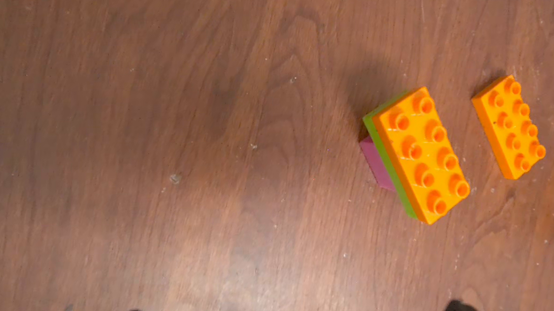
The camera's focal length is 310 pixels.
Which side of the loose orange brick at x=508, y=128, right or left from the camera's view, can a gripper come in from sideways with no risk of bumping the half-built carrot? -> Right.
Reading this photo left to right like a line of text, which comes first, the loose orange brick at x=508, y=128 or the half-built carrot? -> The half-built carrot.
